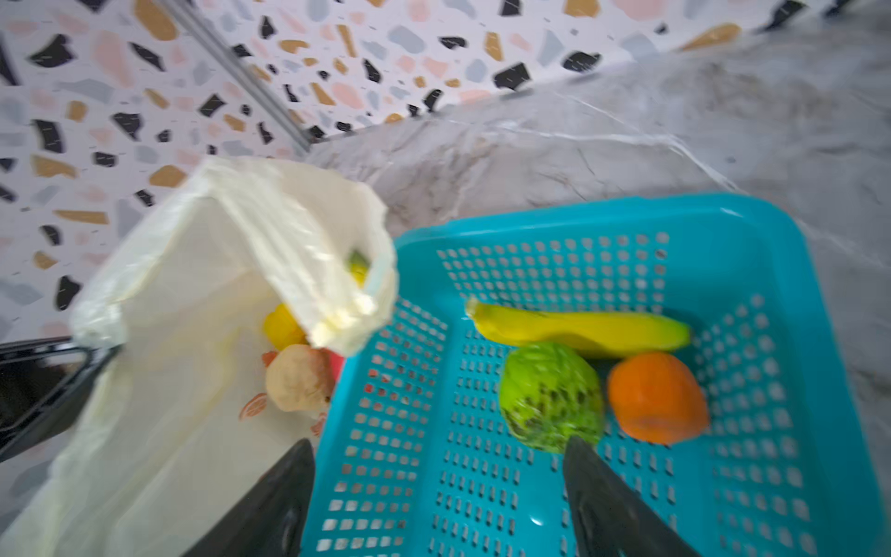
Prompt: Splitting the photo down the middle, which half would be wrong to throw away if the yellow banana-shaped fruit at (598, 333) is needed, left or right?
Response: Right.

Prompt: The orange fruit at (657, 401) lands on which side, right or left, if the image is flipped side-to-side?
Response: Left.

